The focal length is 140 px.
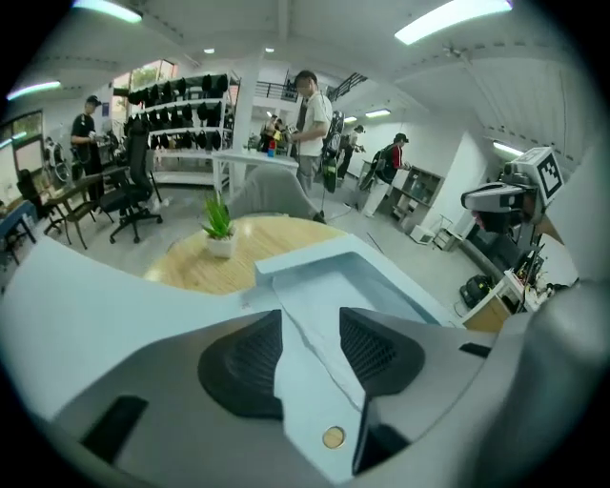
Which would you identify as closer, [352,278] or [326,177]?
[352,278]

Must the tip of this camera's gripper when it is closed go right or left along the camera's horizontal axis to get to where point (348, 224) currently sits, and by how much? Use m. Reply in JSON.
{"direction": "right", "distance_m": 0.674}

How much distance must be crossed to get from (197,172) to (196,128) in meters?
1.032

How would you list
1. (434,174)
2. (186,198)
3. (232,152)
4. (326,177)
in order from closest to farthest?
(232,152)
(326,177)
(186,198)
(434,174)

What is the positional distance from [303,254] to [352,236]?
0.481 feet

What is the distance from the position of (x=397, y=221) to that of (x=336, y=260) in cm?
369.3

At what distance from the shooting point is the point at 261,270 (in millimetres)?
198

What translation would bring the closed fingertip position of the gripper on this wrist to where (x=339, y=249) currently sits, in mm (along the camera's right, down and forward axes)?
(56, -39, 169)

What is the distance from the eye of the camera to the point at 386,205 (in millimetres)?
3307

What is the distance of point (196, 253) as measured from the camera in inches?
10.21

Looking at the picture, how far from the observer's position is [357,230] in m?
2.254

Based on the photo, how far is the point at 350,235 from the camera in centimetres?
33.6

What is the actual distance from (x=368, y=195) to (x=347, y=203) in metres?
0.565

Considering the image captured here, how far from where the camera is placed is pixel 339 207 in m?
2.876

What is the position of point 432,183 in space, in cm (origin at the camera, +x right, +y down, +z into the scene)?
(255.3, -119.9, 227.7)

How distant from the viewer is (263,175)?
2.517 feet

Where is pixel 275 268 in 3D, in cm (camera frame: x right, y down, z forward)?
(-4.6, 3.9, 20.8)

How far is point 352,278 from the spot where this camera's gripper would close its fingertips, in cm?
18.6

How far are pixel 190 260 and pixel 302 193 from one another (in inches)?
27.61

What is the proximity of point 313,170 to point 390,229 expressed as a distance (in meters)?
2.122

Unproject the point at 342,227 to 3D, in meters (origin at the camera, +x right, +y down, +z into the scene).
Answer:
(0.551, -0.229, 2.193)

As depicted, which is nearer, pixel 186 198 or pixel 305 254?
pixel 305 254

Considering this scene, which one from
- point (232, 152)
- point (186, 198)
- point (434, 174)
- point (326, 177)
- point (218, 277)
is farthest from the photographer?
point (434, 174)

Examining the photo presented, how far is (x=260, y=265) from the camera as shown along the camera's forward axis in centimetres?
20.5

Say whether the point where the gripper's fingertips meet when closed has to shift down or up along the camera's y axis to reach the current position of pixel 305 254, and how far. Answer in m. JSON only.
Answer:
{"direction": "up", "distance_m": 0.031}

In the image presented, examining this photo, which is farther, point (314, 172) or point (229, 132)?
point (229, 132)

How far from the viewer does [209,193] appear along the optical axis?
6.865ft
